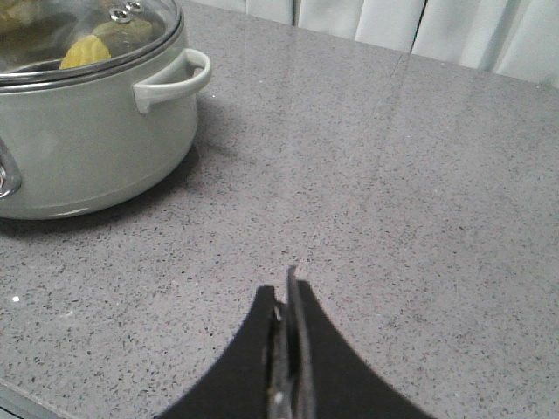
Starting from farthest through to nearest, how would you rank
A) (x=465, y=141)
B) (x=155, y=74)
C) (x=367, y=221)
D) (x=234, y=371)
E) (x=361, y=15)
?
(x=361, y=15)
(x=465, y=141)
(x=367, y=221)
(x=155, y=74)
(x=234, y=371)

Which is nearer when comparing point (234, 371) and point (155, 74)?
point (234, 371)

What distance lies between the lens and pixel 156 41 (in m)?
0.329

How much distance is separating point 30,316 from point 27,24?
0.982ft

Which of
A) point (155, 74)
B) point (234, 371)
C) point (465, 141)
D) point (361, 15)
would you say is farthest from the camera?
point (361, 15)

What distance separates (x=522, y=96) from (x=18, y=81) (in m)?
0.612

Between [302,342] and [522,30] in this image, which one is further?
[522,30]

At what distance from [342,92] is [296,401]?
530 millimetres

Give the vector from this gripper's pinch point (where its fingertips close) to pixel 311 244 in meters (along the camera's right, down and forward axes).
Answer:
(0.027, 0.008, 0.262)

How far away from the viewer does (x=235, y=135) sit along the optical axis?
488 millimetres

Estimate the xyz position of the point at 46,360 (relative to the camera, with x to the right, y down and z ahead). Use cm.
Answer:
(-15.2, 10.6, 28.7)

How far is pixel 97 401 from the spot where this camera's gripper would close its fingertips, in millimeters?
214

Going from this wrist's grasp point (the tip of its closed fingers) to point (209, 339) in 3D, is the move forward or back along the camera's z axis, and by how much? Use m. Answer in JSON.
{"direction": "forward", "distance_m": 0.190}

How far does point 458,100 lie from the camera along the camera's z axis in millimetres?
586

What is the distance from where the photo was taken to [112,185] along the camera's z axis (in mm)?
351

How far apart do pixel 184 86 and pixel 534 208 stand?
36.1 centimetres

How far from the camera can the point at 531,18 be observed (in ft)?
1.936

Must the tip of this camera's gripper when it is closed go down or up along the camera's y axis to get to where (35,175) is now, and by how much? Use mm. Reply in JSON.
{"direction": "up", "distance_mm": 50}

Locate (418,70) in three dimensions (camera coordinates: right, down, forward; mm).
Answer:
(211, -192, 643)

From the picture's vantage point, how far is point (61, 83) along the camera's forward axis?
285mm

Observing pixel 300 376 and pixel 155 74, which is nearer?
pixel 300 376

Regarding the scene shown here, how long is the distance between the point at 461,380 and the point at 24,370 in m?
0.292

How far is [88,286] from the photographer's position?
0.330 m

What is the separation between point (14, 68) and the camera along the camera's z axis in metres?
0.433

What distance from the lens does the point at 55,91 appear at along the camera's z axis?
0.934ft

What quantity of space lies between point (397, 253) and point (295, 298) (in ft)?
0.969

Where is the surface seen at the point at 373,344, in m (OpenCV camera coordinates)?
(0.070, 0.105, 0.314)
